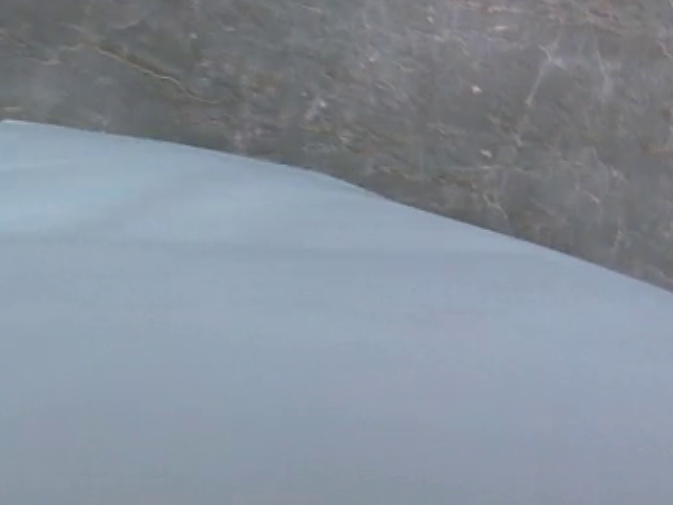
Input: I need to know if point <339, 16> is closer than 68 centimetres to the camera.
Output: yes
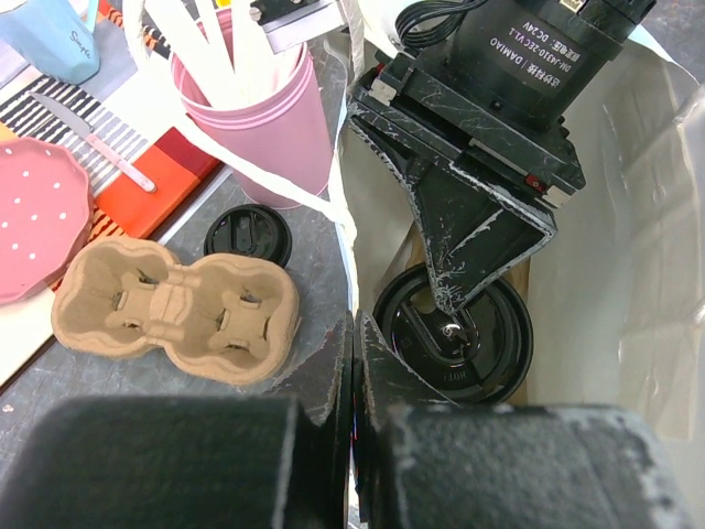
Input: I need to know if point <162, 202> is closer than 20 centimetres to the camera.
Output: no
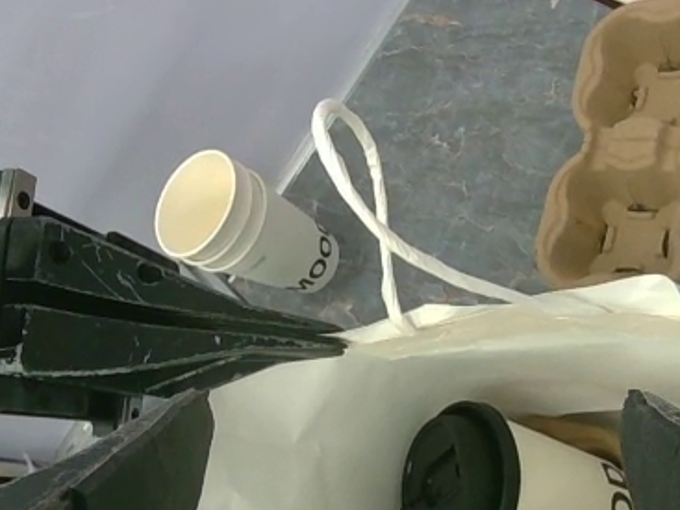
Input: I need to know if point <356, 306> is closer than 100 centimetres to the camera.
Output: yes
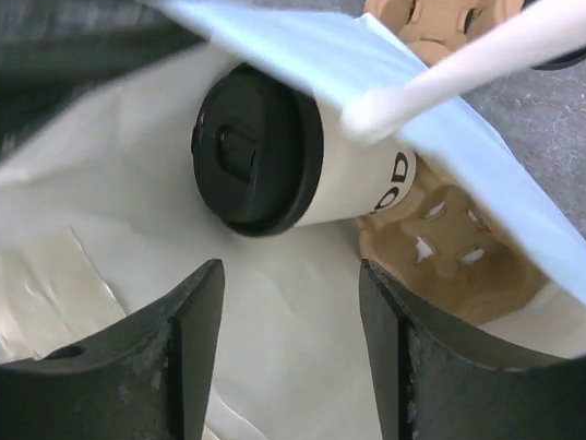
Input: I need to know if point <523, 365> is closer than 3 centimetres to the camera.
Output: no
